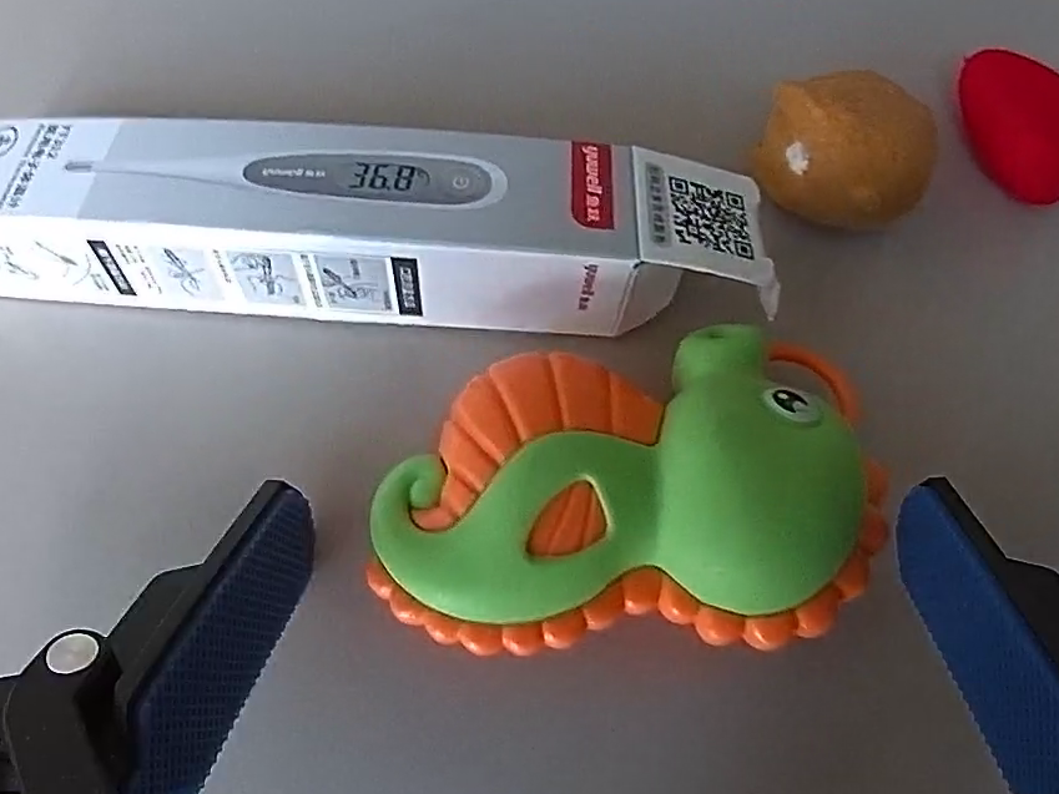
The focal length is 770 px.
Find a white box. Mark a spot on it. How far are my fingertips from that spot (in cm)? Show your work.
Where the fingertips would meet: pixel (609, 500), depth: about 13.1 cm
White box: pixel (346, 223), depth: about 11.6 cm
Ahead = object depth - fingertip depth = 11.6 - 13.1 = -1.5 cm
Right of the fingertips: about -4.1 cm
Down from the fingertips: about -4.7 cm
Distance = sqrt(ahead^2 + right^2 + down^2) = sqrt((-1.5)^2 + (-4.1)^2 + (-4.7)^2) = 6.4 cm
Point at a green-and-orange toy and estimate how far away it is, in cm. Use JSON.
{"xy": [575, 505], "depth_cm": 10.1}
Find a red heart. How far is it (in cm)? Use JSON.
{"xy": [1032, 122], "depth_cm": 17.3}
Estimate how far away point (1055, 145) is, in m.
0.17
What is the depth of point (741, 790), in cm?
10.3
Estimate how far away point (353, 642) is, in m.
0.11
